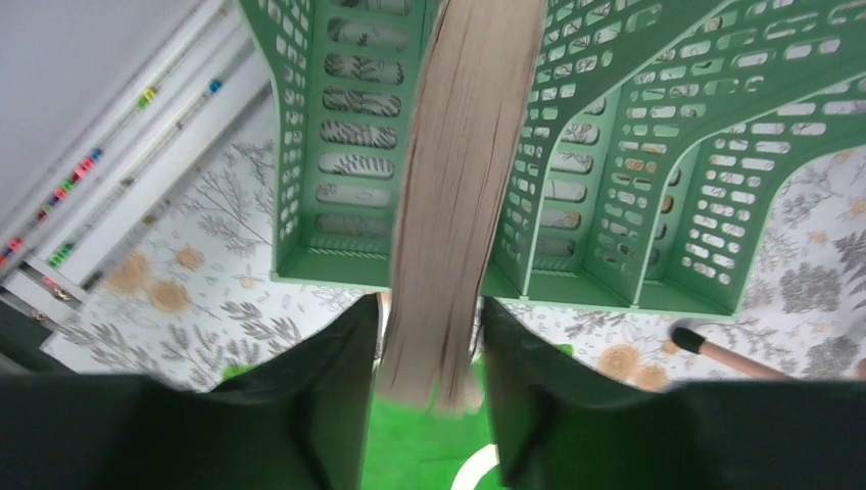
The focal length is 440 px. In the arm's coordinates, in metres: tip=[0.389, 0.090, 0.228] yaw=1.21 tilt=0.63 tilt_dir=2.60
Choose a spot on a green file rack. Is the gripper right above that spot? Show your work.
Green file rack: pixel (326, 152)
Going straight down, the gripper lands at: (428, 304)
Gap right in the picture ≈ -0.054 m
Gap up in the picture ≈ 0.045 m
Picture right, in the arm's axes = (cos(yaw), sin(yaw)) = (cos(1.21), sin(1.21)) = (0.353, 0.936)
Picture up, in the arm's axes = (-sin(yaw), cos(yaw)) = (-0.936, 0.353)
Move = gap right × picture right + gap up × picture up = -0.054 × (0.353, 0.936) + 0.045 × (-0.936, 0.353) = (-0.061, -0.035) m
Goal = tip + move = (0.389, 0.090) + (-0.061, -0.035) = (0.328, 0.055) m
Length of the move = √((-0.061)² + (-0.035)²) = 0.070 m
Lined up (within 0.02 m)? 0.070 ≥ 0.02, so no
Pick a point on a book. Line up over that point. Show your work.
Book: pixel (461, 194)
Going straight down, the gripper lands at: (428, 304)
Gap right in the picture ≈ 0.007 m
Gap up in the picture ≈ 0.040 m
Picture right, in the arm's axes = (cos(yaw), sin(yaw)) = (cos(1.21), sin(1.21)) = (0.353, 0.936)
Picture up, in the arm's axes = (-sin(yaw), cos(yaw)) = (-0.936, 0.353)
Move = gap right × picture right + gap up × picture up = 0.007 × (0.353, 0.936) + 0.040 × (-0.936, 0.353) = (-0.035, 0.021) m
Goal = tip + move = (0.389, 0.090) + (-0.035, 0.021) = (0.354, 0.111) m
Length of the move = √((-0.035)² + 0.021²) = 0.041 m
Already lined up (within 0.02 m)? 0.041 ≥ 0.02, so no
